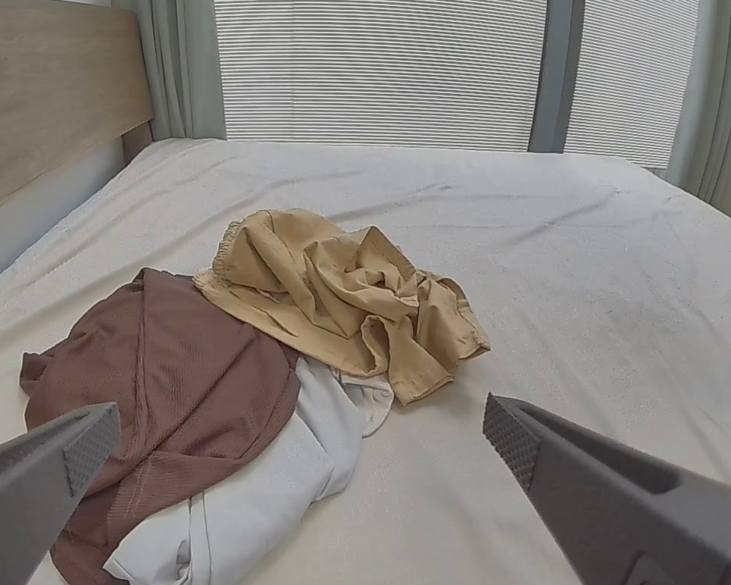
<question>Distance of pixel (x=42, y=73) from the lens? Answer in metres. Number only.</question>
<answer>0.56</answer>
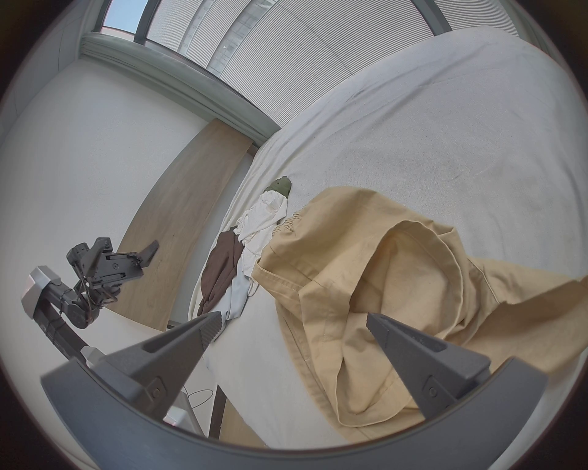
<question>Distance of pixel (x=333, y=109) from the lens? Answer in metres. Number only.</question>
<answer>0.53</answer>
